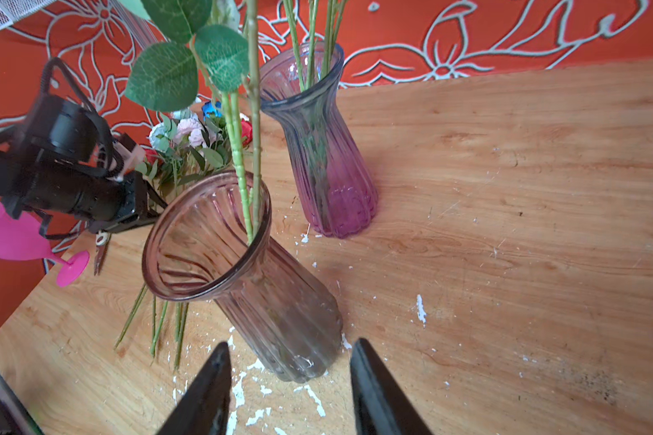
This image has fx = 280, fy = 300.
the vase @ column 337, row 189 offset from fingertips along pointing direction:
0.253 m
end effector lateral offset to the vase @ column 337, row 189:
Right: 0.051 m
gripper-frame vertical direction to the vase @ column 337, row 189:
Down
